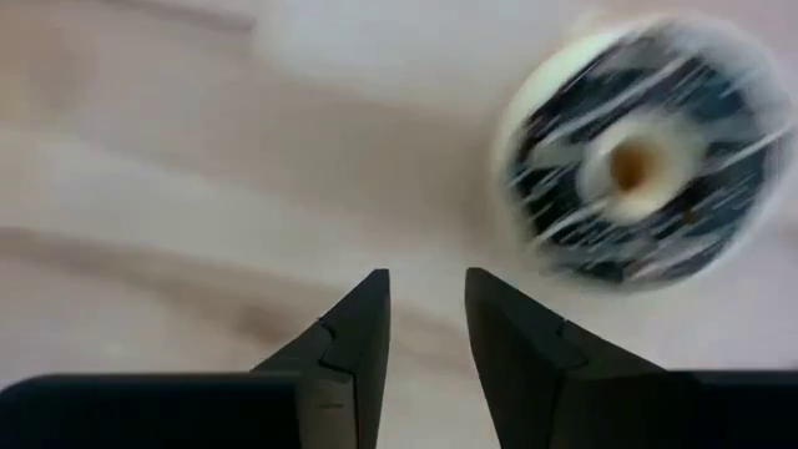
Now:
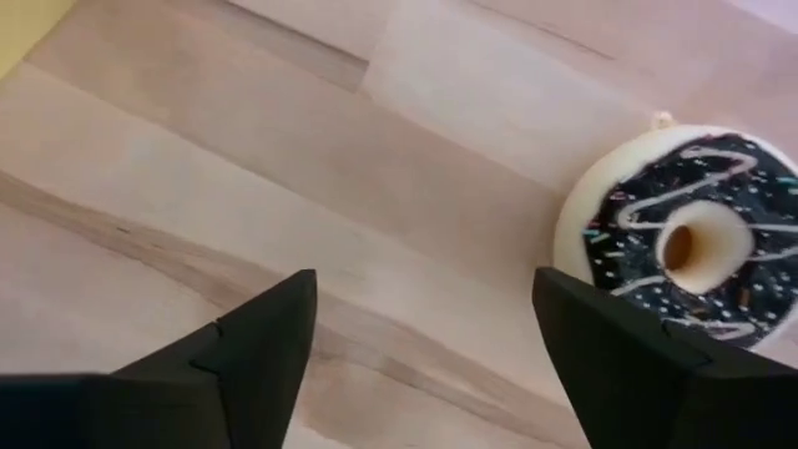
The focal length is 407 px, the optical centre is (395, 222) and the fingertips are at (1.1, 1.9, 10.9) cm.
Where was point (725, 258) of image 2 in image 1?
[673, 170]
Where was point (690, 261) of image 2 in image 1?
[644, 175]
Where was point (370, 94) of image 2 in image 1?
[265, 58]
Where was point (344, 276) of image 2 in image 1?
[285, 254]
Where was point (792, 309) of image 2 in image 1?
[751, 212]
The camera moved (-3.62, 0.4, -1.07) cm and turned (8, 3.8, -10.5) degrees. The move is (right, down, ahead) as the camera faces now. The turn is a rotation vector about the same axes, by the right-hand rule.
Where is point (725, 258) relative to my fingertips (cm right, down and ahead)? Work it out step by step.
In image 1: (673, 170)
Lens distortion: small
With the camera's turn undone = (673, 170) rotated by (-8, -3.8, 10.5) degrees = (635, 275)
Parallax in x = 635 - 725 = -90 px
Pixels from centre = 635 - 395 = 240 px
Depth = (focal length · move right - pixels from centre · move ahead) / parallax = (407 · (-3.62) - 240 · (-1.07)) / (-90) = (-1473.34 - (-256.8)) / (-90) = -1216.54 / (-90) = 13.5 cm
Right of the camera = (x - centre x) · depth / focal length = (725 - 395) · 13.5 / 407 = 10.9 cm
Down from the camera = (y - centre y) · depth / focal length = (258 - 222) · 13.5 / 407 = 1.2 cm
From the fingertips = (right, down, depth) - fingertips = (10.9, 1.2, 13.5) - (1.1, 1.9, 10.9) = (9.8, -0.7, 2.6) cm
If I closed now, would that point be between the fingertips? no
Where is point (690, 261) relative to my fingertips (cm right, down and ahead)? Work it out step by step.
In image 1: (644, 175)
Lens distortion: small
With the camera's turn undone = (644, 175) rotated by (-8, -3.8, 10.5) degrees = (608, 274)
Parallax in x = 608 - 690 = -82 px
Pixels from centre = 608 - 395 = 213 px
Depth = (focal length · move right - pixels from centre · move ahead) / parallax = (407 · (-3.62) - 213 · (-1.07)) / (-82) = (-1473.34 - (-227.91)) / (-82) = -1245.43 / (-82) = 15.2 cm
Right of the camera ≈ 11.2 cm
Down from the camera ≈ 1.5 cm
From the fingertips = (right, down, depth) - fingertips = (11.2, 1.5, 15.2) - (1.1, 1.9, 10.9) = (10.1, -0.4, 4.3) cm
If I closed now, would that point be between the fingertips? no
